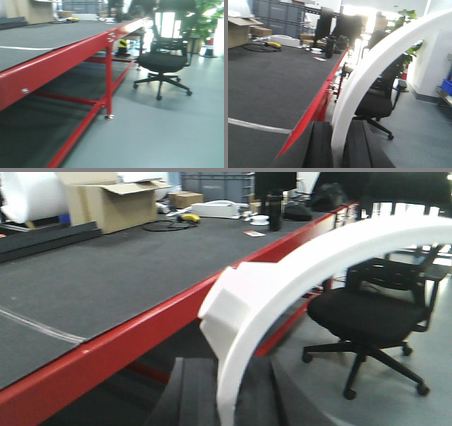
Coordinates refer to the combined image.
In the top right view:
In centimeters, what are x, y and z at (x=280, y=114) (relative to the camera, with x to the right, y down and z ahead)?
(-24.6, 12.5, 79.3)

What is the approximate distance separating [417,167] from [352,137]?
5.998 ft

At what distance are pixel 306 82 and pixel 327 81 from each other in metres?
0.138

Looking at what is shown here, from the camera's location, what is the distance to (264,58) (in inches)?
57.32

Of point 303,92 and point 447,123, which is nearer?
point 303,92

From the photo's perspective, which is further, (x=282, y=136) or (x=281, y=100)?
(x=281, y=100)

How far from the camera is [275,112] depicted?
799mm

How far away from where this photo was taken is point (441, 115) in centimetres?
266.9

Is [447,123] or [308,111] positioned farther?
[447,123]

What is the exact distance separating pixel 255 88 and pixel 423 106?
2517 millimetres

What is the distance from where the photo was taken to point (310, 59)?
5.374 ft

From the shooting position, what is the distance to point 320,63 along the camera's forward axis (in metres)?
1.576

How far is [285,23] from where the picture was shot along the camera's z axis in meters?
2.184

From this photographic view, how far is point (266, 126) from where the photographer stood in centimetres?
70.0

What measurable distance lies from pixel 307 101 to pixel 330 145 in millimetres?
872

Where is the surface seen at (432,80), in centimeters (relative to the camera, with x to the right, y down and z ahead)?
(136.1, -5.9, 289.4)

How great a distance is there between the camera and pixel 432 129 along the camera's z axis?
228.5 cm

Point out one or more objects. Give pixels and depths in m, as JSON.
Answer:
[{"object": "black office chair", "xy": [377, 99], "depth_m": 1.953}, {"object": "counter", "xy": [261, 91], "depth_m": 0.941}, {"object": "PVC pipe", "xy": [346, 99], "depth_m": 0.095}]
